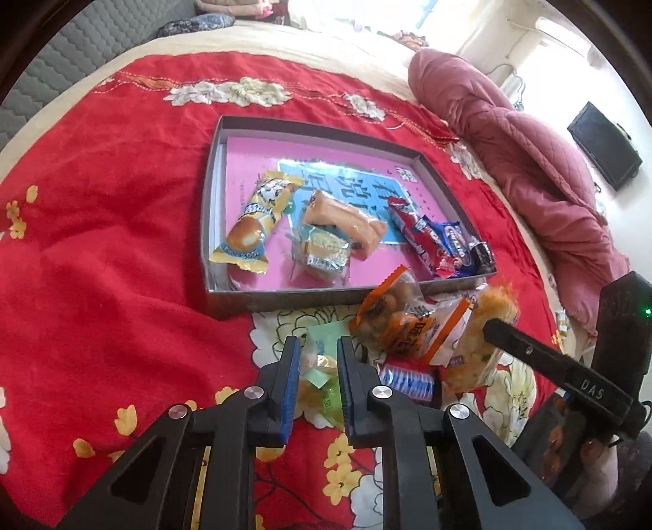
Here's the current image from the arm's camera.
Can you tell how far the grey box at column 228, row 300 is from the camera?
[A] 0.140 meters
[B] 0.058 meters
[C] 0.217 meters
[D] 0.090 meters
[A] 0.140 meters
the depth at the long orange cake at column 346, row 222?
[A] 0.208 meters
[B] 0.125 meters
[A] 0.208 meters
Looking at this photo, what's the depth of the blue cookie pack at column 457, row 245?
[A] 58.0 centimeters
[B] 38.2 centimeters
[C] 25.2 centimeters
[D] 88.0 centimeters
[C] 25.2 centimeters
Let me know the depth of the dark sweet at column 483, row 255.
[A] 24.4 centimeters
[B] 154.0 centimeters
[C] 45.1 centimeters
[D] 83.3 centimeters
[A] 24.4 centimeters
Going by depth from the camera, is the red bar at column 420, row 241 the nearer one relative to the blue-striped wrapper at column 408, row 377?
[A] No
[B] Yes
[A] No
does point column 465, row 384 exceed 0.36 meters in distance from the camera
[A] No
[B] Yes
[A] No
